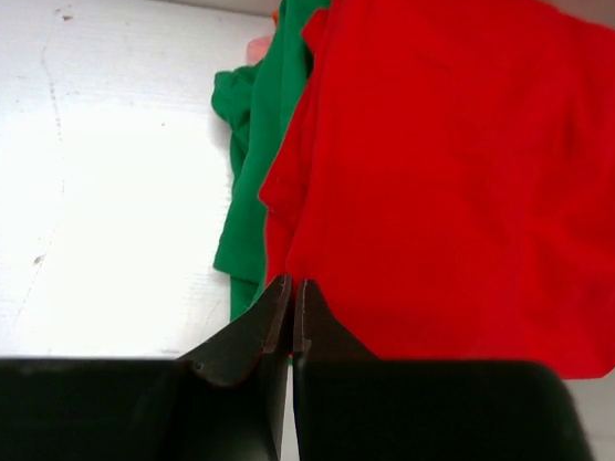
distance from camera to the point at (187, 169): 11.6 inches
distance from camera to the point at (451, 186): 8.7 inches
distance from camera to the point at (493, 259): 8.7 inches
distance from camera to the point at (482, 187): 8.9 inches
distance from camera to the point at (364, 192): 8.2 inches
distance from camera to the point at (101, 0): 11.7 inches
